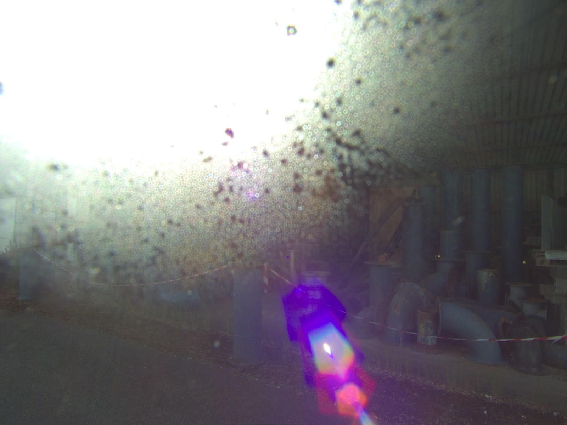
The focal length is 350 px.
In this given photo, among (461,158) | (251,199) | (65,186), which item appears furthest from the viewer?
(251,199)

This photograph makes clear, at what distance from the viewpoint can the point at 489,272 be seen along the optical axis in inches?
220

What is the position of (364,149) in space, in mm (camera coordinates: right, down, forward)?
(3274, -2449, 14318)

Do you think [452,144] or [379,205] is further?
[452,144]

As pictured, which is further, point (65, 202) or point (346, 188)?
point (346, 188)

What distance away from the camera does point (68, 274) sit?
24.2ft

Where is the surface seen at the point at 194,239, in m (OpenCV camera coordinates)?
(-2.83, 0.83, 10.82)

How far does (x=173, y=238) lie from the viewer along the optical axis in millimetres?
6678

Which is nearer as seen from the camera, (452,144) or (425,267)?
(425,267)

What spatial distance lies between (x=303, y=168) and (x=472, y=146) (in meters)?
7.30

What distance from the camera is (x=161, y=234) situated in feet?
21.4

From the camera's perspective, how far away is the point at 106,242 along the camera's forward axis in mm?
8432

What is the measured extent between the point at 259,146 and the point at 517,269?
1065 centimetres

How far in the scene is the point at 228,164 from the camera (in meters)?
17.8

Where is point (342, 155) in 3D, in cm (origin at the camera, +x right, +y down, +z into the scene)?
(256, -238, 1537)

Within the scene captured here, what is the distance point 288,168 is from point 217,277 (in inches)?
461

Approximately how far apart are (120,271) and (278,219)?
11.7 meters

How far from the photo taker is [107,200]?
11.0m

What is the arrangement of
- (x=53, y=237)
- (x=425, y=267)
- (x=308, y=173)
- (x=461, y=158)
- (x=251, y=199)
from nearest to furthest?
(x=425, y=267), (x=53, y=237), (x=461, y=158), (x=308, y=173), (x=251, y=199)

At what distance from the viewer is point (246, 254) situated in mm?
8291

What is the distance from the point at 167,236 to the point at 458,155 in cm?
1247

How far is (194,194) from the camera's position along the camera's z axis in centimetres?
1421

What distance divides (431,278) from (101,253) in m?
7.35
